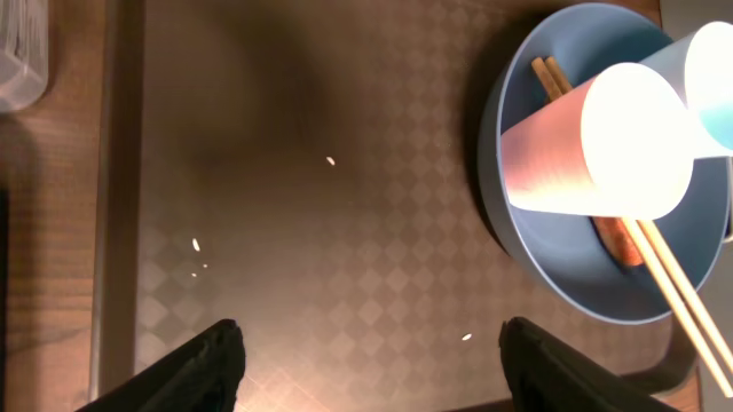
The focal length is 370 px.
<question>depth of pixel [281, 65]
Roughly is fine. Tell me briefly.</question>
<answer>Around 213 millimeters.</answer>
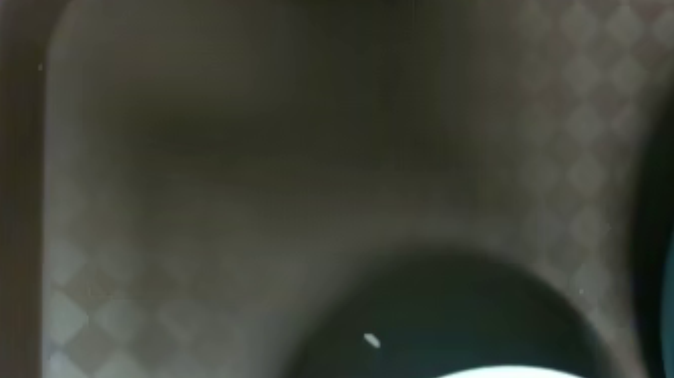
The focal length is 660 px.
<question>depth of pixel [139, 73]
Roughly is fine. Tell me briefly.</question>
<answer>Around 206 millimeters.</answer>
